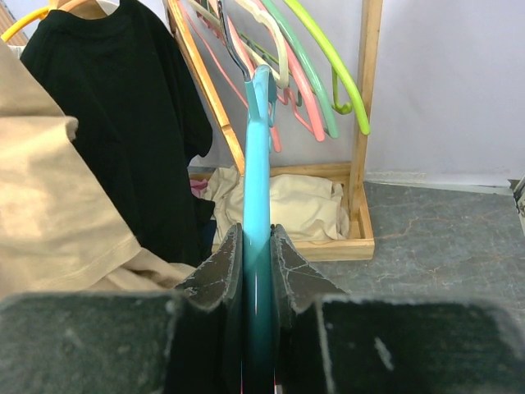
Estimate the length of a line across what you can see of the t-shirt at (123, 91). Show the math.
Physical size ≈ 41.9 cm
Opposite edges: (77, 16), (205, 224)
Apparent size = sqrt((205 - 77)^2 + (224 - 16)^2) = 244 px
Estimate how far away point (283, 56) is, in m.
0.310
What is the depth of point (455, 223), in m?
0.664
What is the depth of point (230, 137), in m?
0.348
